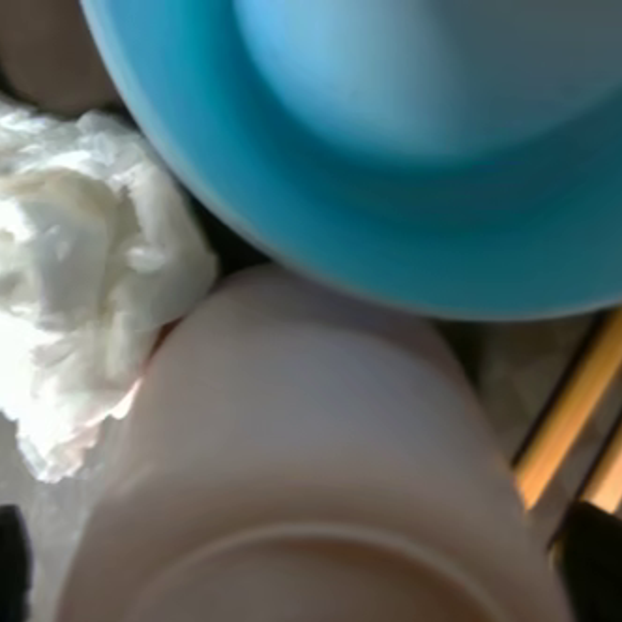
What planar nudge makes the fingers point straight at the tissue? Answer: Move the gripper 44 mm to the left and 49 mm up.
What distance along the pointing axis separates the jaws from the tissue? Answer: Around 42 mm to go.
